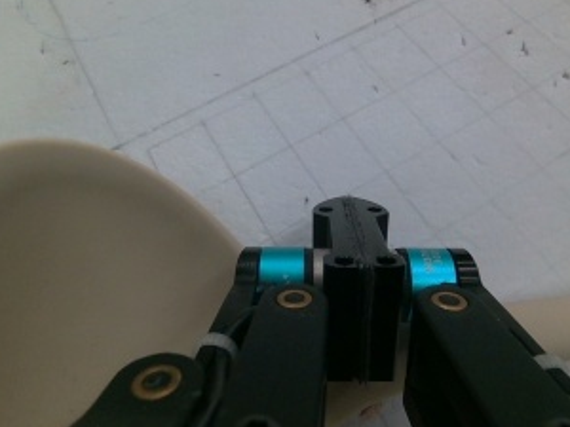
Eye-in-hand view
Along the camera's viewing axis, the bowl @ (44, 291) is 10.0 cm out.
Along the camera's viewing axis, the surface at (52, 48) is 15.6 cm out.
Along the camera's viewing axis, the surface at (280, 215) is 11.7 cm out.
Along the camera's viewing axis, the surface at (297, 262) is 7.6 cm out.
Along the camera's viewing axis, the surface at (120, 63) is 14.9 cm out.
